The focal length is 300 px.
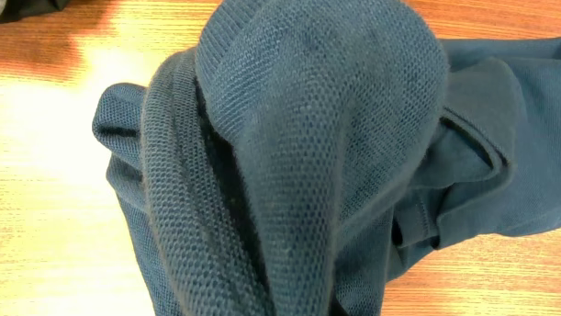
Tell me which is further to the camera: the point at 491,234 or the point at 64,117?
the point at 491,234

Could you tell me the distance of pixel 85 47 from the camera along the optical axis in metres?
0.23

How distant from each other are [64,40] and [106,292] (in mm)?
195

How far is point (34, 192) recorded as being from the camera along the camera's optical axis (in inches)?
8.80

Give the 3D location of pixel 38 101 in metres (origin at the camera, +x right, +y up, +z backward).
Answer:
(-0.182, 0.042, -0.223)

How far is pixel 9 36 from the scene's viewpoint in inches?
8.68

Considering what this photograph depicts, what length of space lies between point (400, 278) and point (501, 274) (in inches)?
3.72

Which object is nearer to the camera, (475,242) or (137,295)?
(137,295)

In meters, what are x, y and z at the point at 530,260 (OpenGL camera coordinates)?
(0.224, -0.092, -0.262)

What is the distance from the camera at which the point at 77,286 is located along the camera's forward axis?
22.7 centimetres

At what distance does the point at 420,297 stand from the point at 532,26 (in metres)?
0.26

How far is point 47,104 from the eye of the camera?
0.22 meters

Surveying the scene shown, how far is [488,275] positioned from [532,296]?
4.7 cm

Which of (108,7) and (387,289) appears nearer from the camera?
(108,7)

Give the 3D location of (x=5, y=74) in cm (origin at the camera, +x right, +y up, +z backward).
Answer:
(-20.5, 6.2, -22.1)

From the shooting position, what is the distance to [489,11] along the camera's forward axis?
0.26 m

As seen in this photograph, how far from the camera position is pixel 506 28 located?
0.26 meters

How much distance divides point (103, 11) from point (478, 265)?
0.37 m

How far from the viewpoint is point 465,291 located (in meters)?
0.26

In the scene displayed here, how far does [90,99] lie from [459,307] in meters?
0.35

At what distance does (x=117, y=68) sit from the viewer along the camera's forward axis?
228mm
